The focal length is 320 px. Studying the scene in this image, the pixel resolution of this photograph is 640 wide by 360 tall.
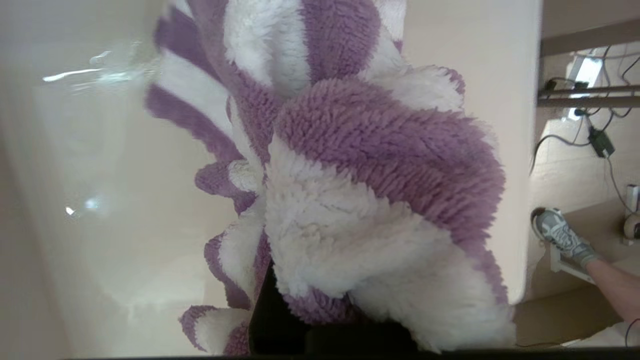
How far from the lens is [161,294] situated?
0.803ft

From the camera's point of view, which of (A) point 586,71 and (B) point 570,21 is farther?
(A) point 586,71

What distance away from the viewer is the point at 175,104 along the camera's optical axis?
211 mm

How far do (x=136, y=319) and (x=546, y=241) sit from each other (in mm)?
1471

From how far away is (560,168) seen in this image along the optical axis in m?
1.22

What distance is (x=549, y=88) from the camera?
3.681ft

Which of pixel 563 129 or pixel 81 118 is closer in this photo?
pixel 81 118

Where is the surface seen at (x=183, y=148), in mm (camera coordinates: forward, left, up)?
(224, 96, 22)

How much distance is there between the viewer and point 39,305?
0.678ft

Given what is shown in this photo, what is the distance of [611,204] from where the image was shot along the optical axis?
1308mm

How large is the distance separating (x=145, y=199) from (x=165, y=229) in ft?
0.08

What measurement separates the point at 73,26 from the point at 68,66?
0.078 ft

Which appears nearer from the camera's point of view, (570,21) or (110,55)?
(110,55)

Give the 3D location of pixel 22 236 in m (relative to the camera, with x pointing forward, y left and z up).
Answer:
(0.201, 0.188, -0.035)

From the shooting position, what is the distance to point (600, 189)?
1.28m

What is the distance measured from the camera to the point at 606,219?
4.331ft

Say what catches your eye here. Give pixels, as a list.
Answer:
- towel (349,175)

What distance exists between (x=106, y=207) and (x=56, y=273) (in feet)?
0.19
